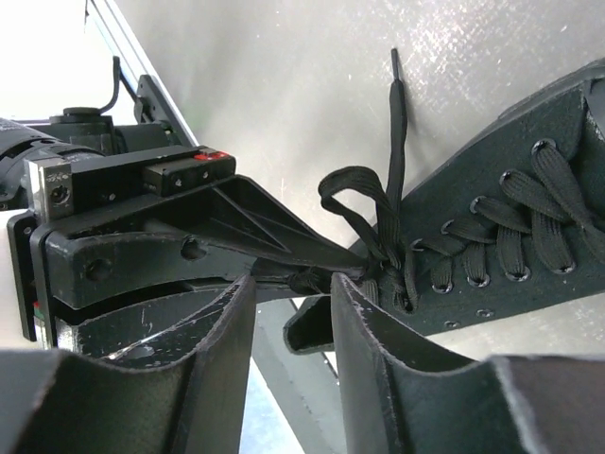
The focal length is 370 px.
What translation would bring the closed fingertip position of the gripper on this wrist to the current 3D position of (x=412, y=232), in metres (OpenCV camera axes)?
(0.060, -0.019, 0.039)

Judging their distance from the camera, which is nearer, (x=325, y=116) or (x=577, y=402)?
(x=577, y=402)

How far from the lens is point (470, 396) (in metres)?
0.04

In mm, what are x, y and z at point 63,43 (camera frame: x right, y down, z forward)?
(-385, -301, 591)

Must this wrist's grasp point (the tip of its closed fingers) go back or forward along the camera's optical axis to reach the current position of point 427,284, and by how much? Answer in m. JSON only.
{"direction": "forward", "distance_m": 0.026}

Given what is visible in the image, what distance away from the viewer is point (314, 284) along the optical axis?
165 mm

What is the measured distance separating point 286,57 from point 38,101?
1.930 feet

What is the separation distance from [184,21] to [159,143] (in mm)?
130

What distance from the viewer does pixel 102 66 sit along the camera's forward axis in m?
0.57

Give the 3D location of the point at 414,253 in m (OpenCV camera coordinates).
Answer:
(0.052, 0.011, 0.173)

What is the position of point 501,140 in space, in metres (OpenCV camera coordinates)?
(0.088, -0.040, 0.162)

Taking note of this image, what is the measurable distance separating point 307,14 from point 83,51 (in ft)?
1.76

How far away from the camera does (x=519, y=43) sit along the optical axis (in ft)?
0.57

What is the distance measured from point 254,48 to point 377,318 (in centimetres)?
28.4

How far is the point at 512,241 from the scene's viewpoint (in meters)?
0.15

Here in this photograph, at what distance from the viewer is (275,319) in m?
0.38

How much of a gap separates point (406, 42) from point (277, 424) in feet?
1.32

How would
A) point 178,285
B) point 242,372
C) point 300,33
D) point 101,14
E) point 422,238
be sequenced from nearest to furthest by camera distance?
1. point 242,372
2. point 178,285
3. point 422,238
4. point 300,33
5. point 101,14

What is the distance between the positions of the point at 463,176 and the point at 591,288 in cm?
6.9

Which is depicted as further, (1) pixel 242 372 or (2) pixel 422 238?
(2) pixel 422 238

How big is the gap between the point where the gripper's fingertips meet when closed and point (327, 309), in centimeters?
10.6

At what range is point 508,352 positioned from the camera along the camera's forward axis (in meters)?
0.21

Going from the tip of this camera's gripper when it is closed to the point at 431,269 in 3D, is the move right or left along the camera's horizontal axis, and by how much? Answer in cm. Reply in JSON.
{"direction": "right", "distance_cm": 6.3}

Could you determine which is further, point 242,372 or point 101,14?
point 101,14

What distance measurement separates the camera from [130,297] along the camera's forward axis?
132mm

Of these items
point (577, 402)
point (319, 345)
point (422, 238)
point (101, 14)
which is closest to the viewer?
point (577, 402)

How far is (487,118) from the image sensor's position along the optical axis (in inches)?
7.62
